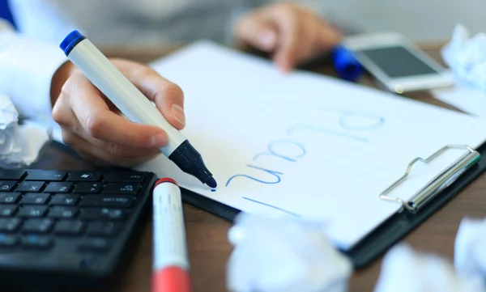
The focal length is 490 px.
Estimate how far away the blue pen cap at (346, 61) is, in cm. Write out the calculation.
Edge pixels: (332, 51), (358, 79)
True span across the view: about 4.2 cm
Apparent span = sqrt((358 - 332)^2 + (79 - 51)^2) = 38 px
Depth = focal length * true span / apparent span = 490 * 4.2 / 38 = 54.2 cm
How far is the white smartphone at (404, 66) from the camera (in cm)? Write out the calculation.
Edge pixels: (342, 42), (453, 84)
True span across the view: about 13.1 cm
Apparent span = sqrt((453 - 342)^2 + (84 - 42)^2) = 119 px
Depth = focal length * true span / apparent span = 490 * 13.1 / 119 = 53.9 cm
